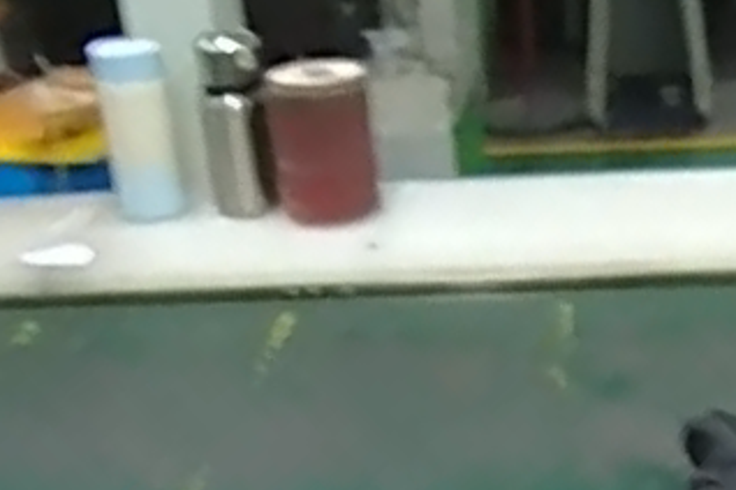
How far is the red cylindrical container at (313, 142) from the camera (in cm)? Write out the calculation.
Opposite edges: (312, 59), (332, 227)
True size across the view ≈ 18.2 cm
Size in the image = √((332 − 312)² + (227 − 59)²) = 169 px
Focal length ≈ 1300 px
Depth = focal length × true size / size in the image = 1300 × 18.2 / 169 = 140.0 cm
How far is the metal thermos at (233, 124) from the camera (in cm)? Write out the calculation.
Opposite edges: (226, 32), (244, 219)
True size across the view ≈ 20.0 cm
Size in the image = √((244 − 226)² + (219 − 32)²) = 188 px
Depth = focal length × true size / size in the image = 1300 × 20.0 / 188 = 138.3 cm
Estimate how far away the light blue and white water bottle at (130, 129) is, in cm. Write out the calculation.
Opposite edges: (120, 36), (158, 222)
True size across the view ≈ 20.4 cm
Size in the image = √((158 − 120)² + (222 − 36)²) = 190 px
Depth = focal length × true size / size in the image = 1300 × 20.4 / 190 = 139.6 cm
